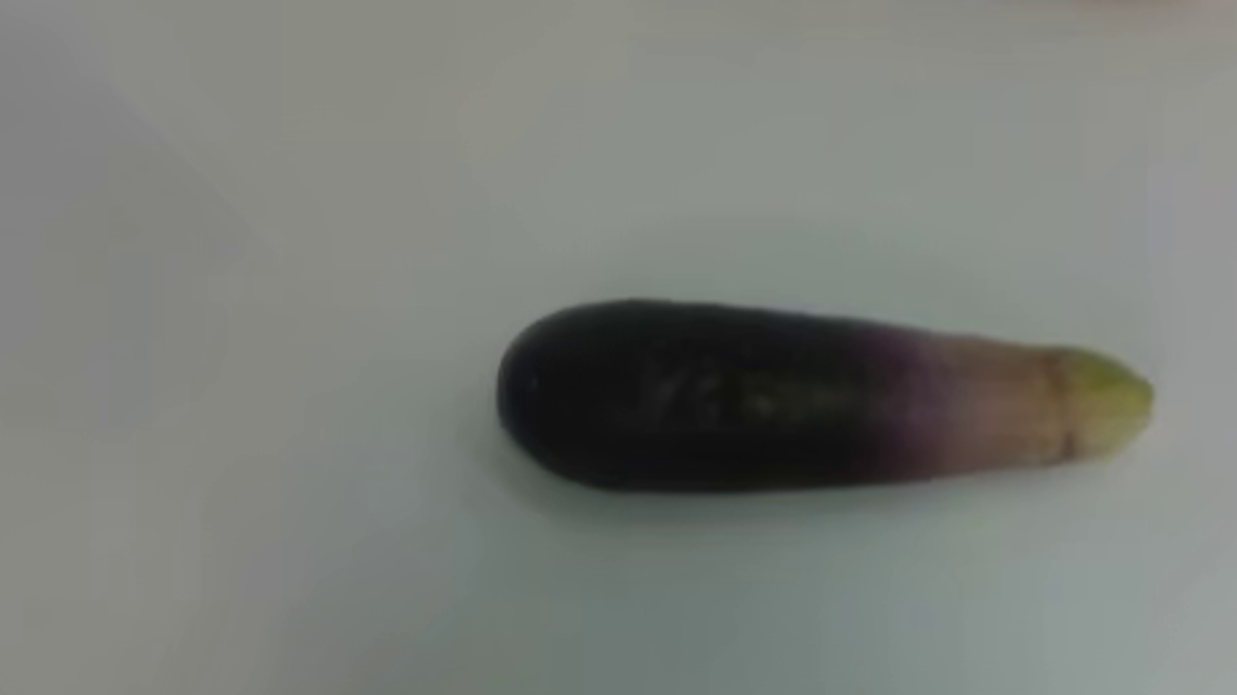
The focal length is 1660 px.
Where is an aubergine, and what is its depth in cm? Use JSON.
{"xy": [642, 396], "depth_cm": 38.4}
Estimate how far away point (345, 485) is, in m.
0.41
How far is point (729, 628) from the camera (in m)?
0.40
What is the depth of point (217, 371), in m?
0.43
